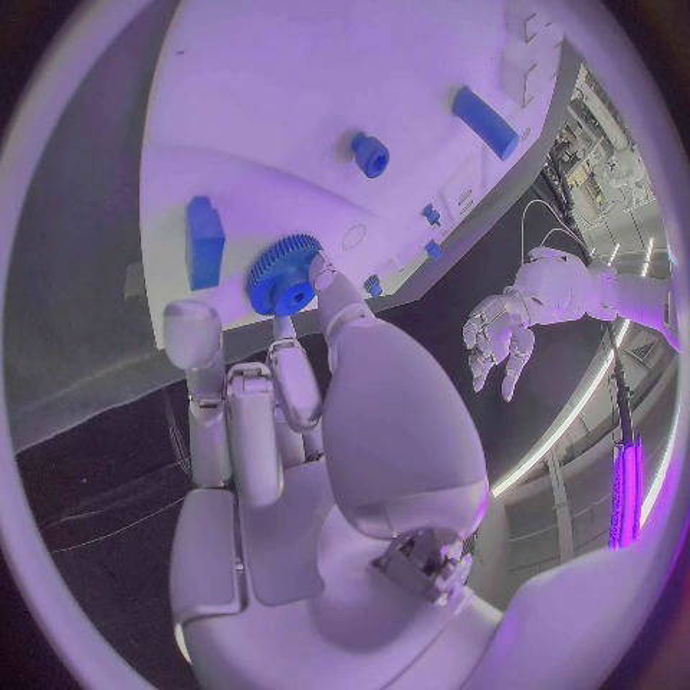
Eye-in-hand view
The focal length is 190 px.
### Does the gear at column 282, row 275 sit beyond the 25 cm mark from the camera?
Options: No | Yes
No

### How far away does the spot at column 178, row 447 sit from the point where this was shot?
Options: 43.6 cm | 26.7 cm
43.6 cm

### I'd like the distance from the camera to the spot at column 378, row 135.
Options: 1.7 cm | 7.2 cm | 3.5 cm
7.2 cm

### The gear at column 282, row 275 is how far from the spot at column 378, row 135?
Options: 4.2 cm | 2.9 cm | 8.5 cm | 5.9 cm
8.5 cm

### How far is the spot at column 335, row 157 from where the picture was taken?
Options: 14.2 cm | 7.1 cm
7.1 cm

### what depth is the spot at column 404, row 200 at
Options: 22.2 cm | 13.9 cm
13.9 cm

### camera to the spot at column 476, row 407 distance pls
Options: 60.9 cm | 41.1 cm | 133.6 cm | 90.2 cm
90.2 cm

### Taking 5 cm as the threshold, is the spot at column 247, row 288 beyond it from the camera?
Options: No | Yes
Yes

